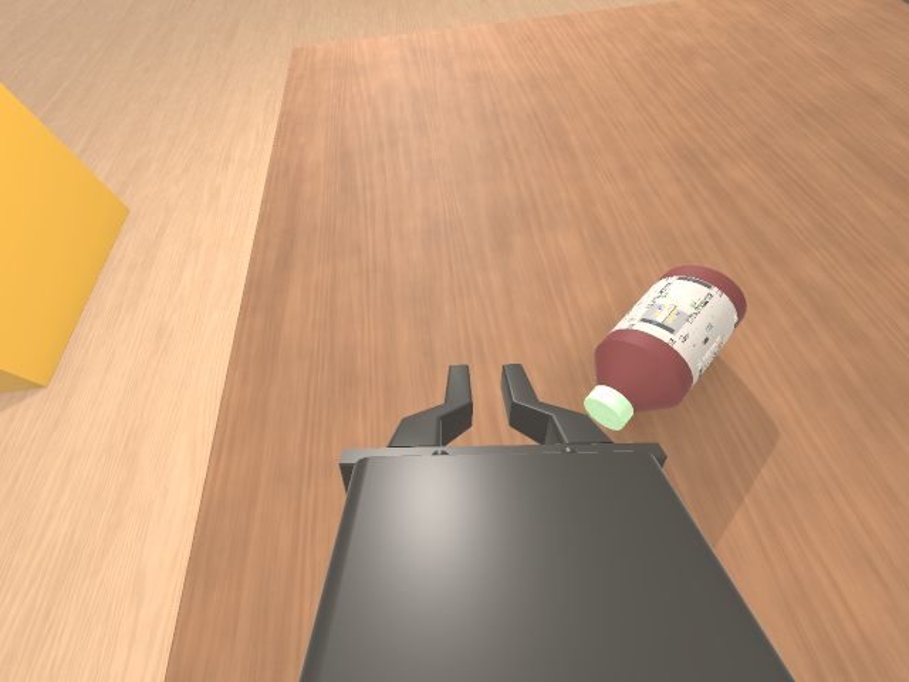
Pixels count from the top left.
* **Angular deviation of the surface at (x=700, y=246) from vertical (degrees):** 90 deg
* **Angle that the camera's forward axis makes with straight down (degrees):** 30 deg
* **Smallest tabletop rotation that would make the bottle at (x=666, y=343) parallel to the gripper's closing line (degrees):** 43 deg
